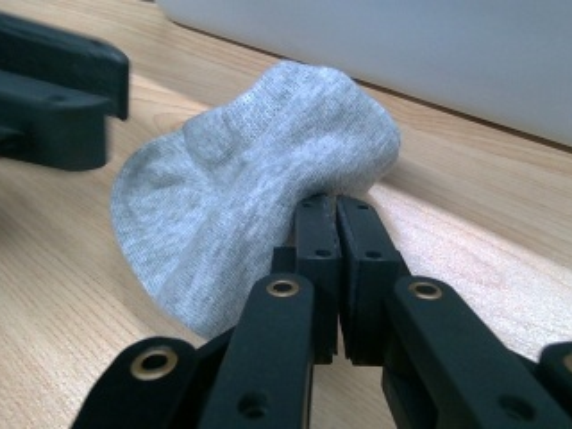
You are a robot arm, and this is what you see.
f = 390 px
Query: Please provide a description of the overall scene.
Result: A black gripper with its jaws close together is positioned at a soft, heather grey knitted item that resembles a sock. The item rests on a light wood-grain surface, with a pale, smooth object behind it. Another dark mechanical part extends into view from the left.
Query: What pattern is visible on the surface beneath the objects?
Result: The surface displays a light wood-grain pattern.
Query: does the soft grey knit sock near column 245, row 204 exceed 5.2 cm in distance from the camera
Answer yes or no.
Result: Yes
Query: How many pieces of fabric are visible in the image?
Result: One piece of fabric
